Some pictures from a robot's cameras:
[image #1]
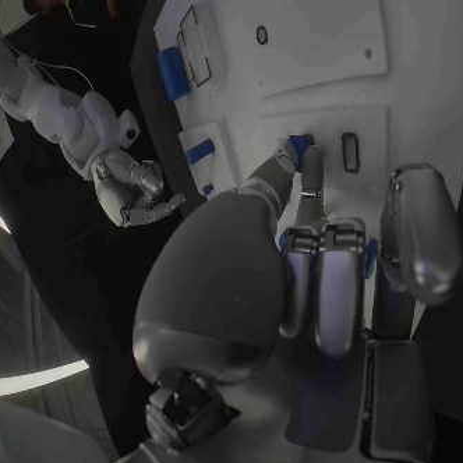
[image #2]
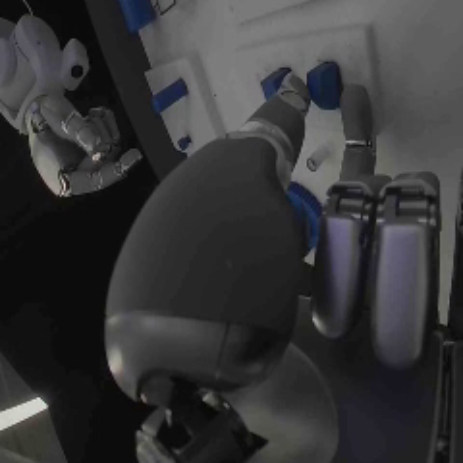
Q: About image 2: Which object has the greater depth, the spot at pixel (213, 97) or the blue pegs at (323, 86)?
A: spot at pixel (213, 97)
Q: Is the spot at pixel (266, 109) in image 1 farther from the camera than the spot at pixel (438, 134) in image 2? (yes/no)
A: Yes
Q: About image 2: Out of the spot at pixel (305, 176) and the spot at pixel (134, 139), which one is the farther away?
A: spot at pixel (134, 139)
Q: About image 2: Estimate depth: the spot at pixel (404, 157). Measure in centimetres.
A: 12.8
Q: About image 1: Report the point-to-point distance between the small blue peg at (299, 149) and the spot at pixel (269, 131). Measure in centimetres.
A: 4.4
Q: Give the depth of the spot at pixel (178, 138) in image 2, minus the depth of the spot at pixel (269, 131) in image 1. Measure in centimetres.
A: 21.1
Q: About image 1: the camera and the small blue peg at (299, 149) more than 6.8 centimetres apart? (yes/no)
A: Yes
